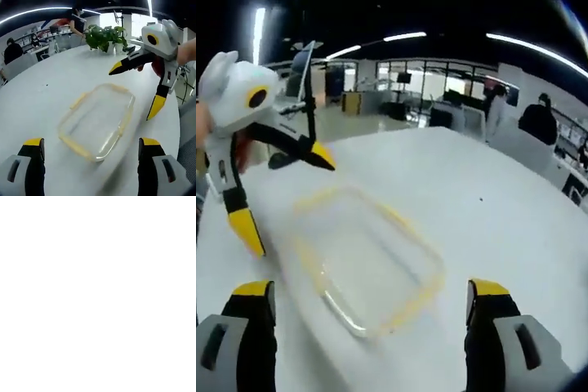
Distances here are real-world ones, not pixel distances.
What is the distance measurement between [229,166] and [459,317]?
0.301 meters

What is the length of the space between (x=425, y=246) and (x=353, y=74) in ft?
20.130

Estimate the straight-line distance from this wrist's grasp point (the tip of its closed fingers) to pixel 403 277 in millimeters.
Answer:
96

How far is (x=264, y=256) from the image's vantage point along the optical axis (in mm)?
192

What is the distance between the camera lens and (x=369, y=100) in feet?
14.127

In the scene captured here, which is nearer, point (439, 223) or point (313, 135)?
point (439, 223)

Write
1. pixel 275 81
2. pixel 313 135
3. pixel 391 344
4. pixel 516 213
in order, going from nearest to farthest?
pixel 275 81, pixel 391 344, pixel 516 213, pixel 313 135

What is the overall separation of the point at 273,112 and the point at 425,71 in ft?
18.159

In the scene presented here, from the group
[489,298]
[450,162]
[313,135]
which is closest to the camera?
[489,298]

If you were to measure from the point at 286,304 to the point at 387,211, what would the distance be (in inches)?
8.87

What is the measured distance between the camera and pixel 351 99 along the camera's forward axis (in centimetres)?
418.5

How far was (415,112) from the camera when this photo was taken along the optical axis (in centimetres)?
469.2

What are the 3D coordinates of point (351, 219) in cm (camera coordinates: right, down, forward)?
(-6.8, 3.9, 28.4)

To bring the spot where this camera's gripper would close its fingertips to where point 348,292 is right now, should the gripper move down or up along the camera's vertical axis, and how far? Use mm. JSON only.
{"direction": "down", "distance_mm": 57}

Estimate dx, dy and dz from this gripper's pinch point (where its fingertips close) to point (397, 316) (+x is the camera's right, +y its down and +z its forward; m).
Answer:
(0.015, 0.078, 0.038)

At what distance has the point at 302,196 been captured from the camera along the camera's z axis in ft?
1.037

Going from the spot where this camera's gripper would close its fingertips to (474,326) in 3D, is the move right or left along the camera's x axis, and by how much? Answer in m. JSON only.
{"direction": "right", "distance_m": 0.052}

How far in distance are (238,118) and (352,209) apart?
236 millimetres

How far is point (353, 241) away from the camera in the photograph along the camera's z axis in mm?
247

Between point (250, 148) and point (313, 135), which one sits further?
point (313, 135)

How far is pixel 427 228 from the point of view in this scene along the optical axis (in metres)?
0.287

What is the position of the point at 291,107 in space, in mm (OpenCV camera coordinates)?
(-333, -311, 460)

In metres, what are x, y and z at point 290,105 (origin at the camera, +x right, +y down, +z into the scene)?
(-0.340, -0.321, 0.463)

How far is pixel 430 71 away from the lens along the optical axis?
13.501ft

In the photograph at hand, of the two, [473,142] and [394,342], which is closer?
[394,342]

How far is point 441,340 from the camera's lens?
140mm
